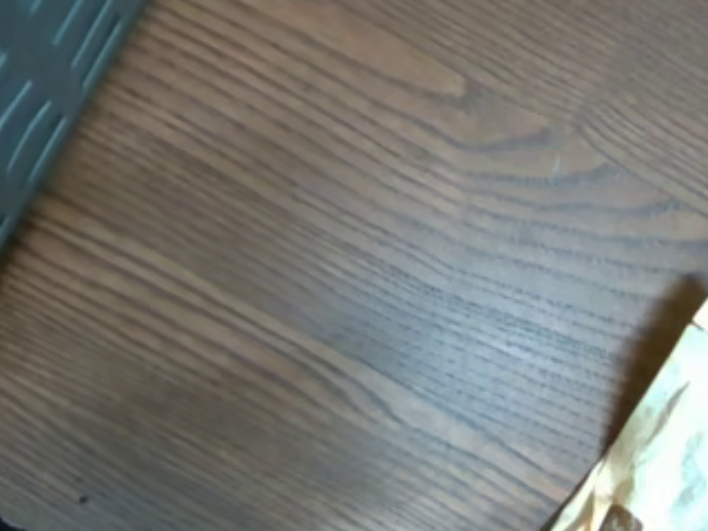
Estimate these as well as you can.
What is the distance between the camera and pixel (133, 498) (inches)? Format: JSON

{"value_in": 10.8}

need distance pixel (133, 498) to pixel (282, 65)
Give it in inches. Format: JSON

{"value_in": 7.1}

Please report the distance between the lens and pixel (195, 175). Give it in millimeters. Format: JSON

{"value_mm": 285}

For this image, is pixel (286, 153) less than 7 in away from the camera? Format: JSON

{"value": false}

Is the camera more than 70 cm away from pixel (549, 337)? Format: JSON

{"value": false}

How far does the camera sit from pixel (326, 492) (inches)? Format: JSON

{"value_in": 11.0}

